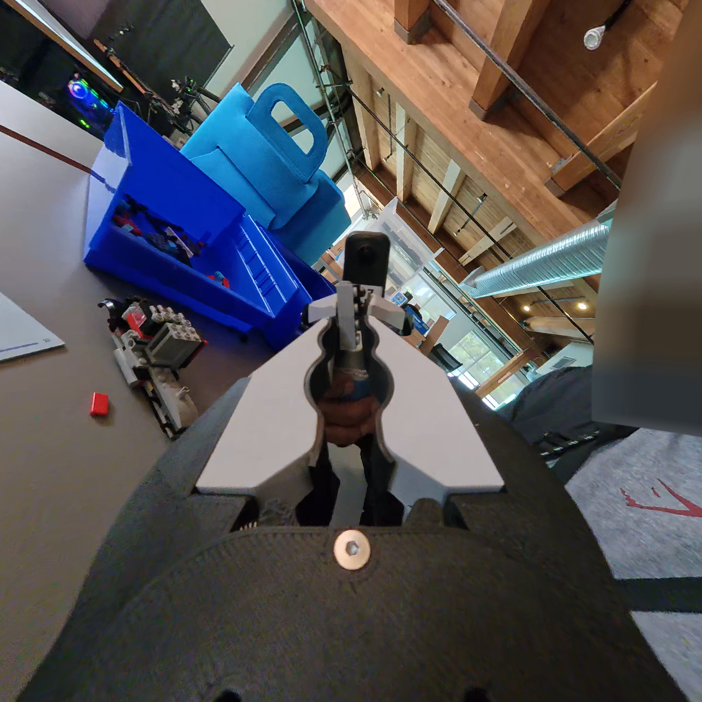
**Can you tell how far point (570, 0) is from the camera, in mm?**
Maybe 2144 mm.

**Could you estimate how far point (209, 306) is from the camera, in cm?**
34.9 cm or so.

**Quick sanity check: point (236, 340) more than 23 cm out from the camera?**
Yes

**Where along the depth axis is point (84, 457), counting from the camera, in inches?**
Point (84, 457) sits about 6.4 in away.

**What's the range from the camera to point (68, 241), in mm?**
Somewhere near 279 mm.

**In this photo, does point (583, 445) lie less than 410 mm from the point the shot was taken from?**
Yes

